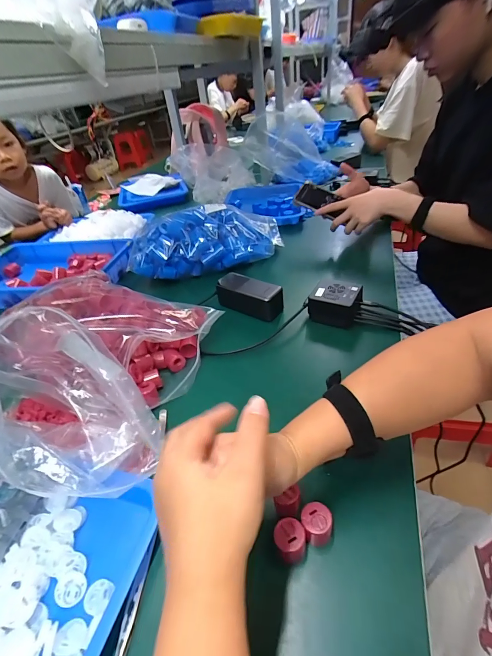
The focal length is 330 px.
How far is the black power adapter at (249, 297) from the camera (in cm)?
64.0
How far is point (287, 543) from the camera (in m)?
0.30
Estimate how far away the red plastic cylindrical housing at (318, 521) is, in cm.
32.3
